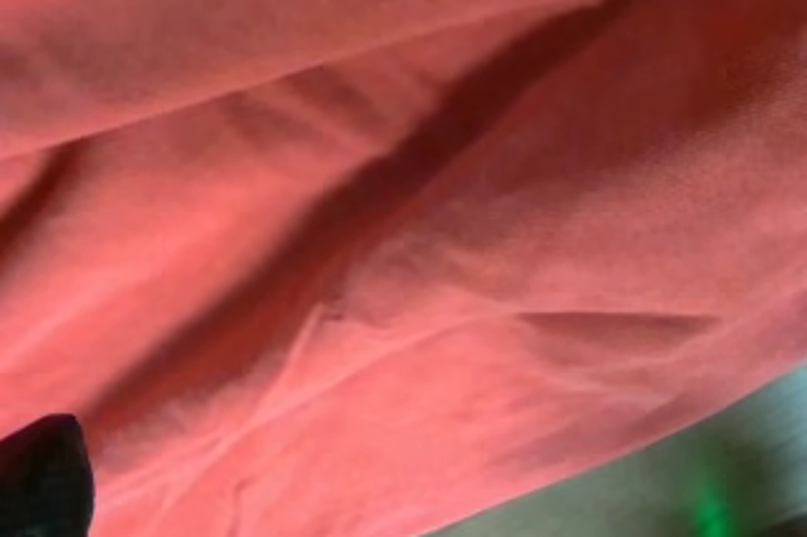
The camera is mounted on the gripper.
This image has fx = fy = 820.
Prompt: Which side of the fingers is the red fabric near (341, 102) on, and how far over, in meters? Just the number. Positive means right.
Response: -0.031

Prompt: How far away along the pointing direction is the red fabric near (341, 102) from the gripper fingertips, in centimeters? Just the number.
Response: 10.4

